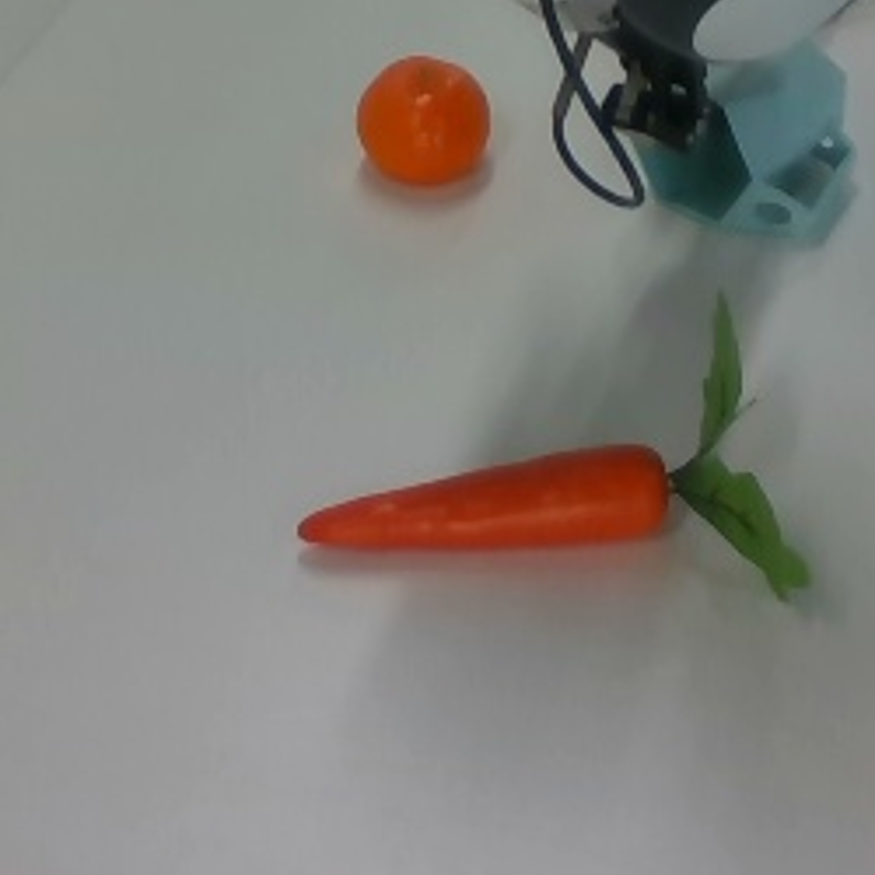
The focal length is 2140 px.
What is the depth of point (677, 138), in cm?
109.5
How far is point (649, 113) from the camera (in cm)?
106.2
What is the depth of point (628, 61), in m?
1.073
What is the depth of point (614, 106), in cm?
107.0
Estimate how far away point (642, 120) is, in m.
1.063
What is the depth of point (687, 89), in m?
1.094
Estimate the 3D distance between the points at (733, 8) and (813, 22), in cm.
4.1
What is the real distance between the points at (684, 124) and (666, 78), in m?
0.028
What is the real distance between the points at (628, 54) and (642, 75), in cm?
1.7
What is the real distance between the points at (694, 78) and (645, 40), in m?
0.064
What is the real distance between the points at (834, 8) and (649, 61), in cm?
21.9
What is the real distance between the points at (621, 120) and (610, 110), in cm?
0.7
